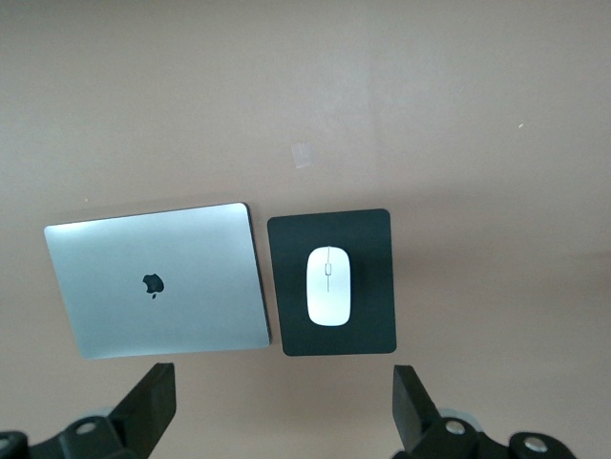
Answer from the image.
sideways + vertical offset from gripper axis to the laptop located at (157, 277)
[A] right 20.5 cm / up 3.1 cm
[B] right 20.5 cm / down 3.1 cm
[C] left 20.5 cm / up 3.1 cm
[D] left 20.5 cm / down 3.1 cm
D
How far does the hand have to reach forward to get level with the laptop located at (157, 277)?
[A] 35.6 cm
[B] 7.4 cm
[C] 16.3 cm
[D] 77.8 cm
A
